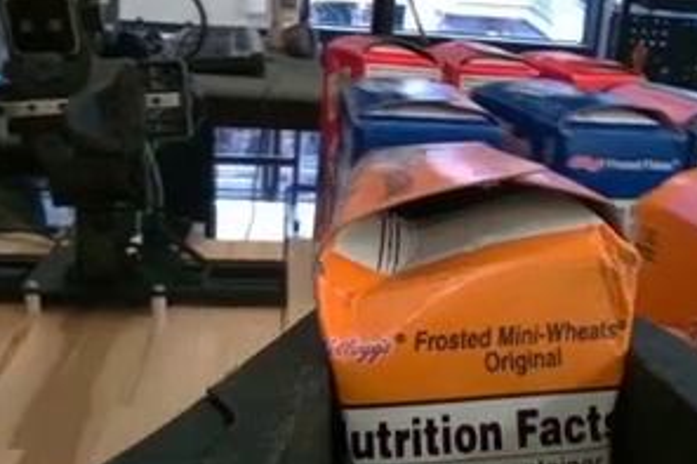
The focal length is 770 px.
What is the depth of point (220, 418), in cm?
7.0
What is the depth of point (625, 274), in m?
0.09
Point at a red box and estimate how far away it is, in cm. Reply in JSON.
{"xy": [479, 64], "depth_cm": 35.0}
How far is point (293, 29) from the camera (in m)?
1.48
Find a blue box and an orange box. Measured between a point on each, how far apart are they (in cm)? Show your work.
Blue box: at (594, 135), depth: about 21.6 cm
Orange box: at (479, 262), depth: about 8.5 cm
Gap across the image: about 5.2 cm
Depth gap = 21.6 - 8.5 = 13.1 cm
Total distance = sqrt(gap across the image^2 + depth gap^2) = sqrt(5.2^2 + 13.1^2) = 14.1 cm
